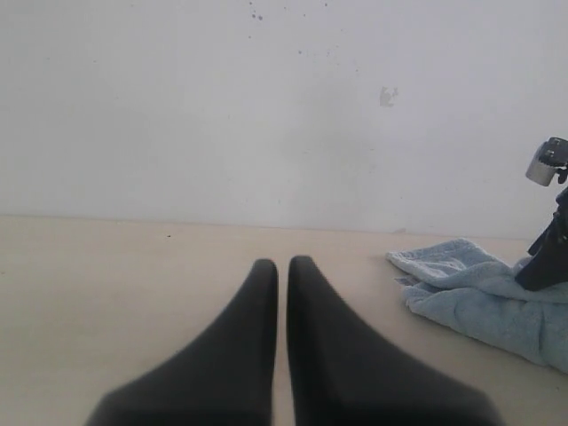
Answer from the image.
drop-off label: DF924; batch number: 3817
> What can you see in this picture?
A bluish-grey cloth lies crumpled at the right of a bare, light tan surface in front of a pale wall, with a dark robotic-looking part touching it and two dark gripper fingers in the foreground.
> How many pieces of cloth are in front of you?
Just one
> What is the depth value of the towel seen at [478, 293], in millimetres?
468 mm
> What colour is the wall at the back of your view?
The wall is a pale greyish white.
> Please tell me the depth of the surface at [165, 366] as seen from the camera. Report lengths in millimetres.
65 mm
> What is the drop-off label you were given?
DF924
